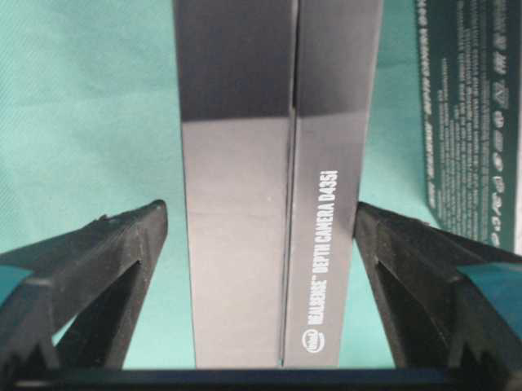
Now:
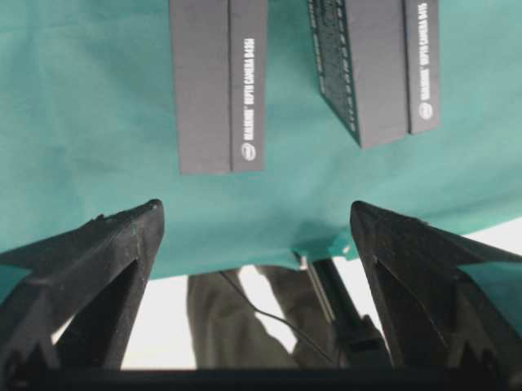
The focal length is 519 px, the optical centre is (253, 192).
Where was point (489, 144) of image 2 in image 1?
out of view
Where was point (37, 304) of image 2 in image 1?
on the gripper
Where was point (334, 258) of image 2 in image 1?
out of view
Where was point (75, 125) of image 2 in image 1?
[64, 229]
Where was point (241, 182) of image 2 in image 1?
hidden
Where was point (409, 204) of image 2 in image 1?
out of view
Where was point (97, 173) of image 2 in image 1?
hidden
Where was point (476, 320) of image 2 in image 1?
on the gripper
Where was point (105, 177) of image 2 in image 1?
hidden
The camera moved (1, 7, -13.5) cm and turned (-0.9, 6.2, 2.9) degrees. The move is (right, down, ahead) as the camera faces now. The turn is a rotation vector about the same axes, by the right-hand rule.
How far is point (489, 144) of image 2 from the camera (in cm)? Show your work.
Same point in image 1: out of view, so can't triangulate
Depth by eye ≈ 47.2 cm
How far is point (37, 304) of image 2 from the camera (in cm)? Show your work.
Same point in image 1: it moves with the camera, so can't triangulate
Depth by eye ≈ 9.1 cm
